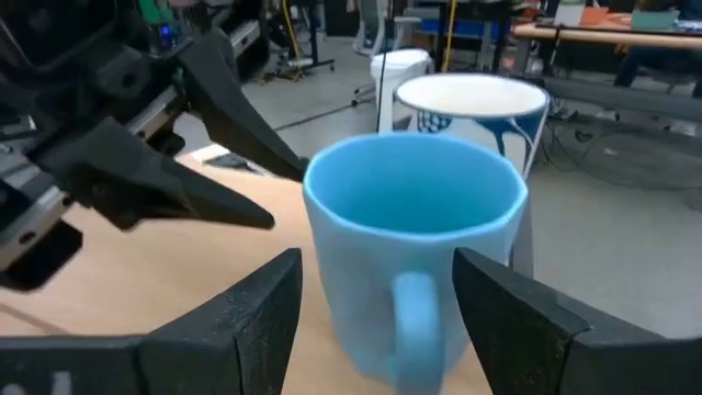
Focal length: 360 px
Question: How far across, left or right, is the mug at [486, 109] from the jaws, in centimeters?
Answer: Right: 5.8 cm.

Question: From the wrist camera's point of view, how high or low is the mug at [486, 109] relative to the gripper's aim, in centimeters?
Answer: Up: 3.6 cm.

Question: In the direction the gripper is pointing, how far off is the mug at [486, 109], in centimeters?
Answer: 8.5 cm.

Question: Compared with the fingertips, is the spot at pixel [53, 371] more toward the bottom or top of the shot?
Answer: Bottom.

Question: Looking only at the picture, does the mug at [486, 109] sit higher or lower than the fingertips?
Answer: Higher.

